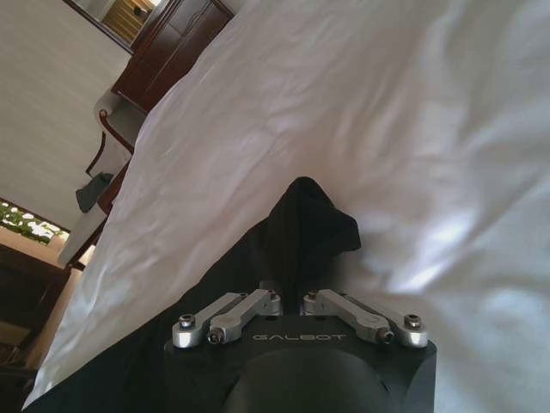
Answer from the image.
the white duvet near (x=413, y=129) depth (from camera): 237 mm
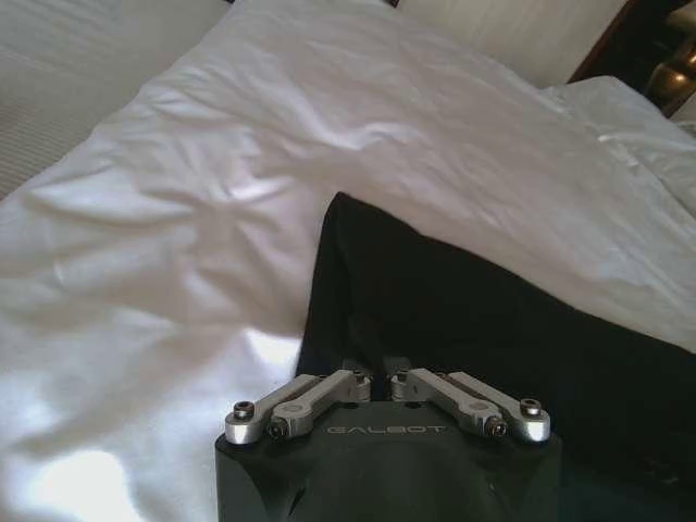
the black cloth near (x=457, y=315) depth (from camera): 330 mm
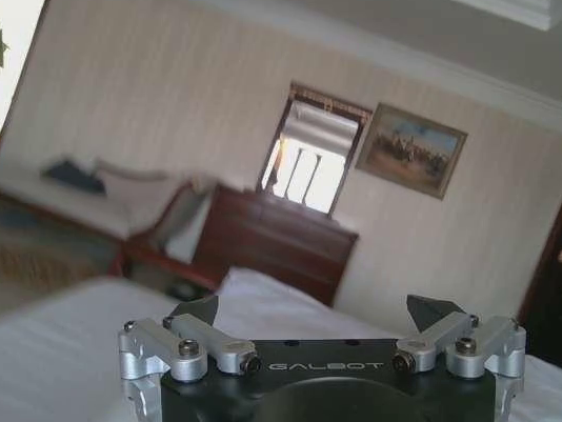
the white duvet near (x=48, y=373) depth (from camera): 932 mm
